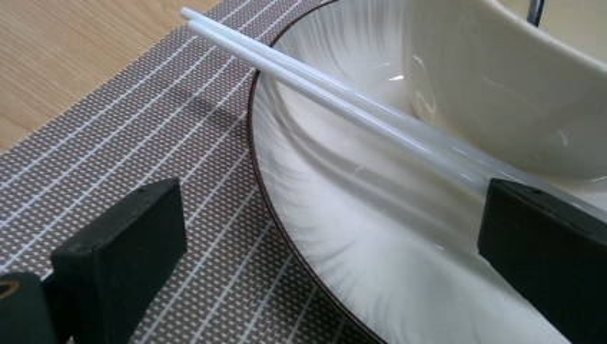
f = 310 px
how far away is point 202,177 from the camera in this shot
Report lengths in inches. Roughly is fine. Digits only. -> 5
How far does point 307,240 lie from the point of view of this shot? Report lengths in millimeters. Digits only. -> 92
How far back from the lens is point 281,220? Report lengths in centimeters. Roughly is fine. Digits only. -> 8
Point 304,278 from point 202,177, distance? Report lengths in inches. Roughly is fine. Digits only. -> 2
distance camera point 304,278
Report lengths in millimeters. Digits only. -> 108
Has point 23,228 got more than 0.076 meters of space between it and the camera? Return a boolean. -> True
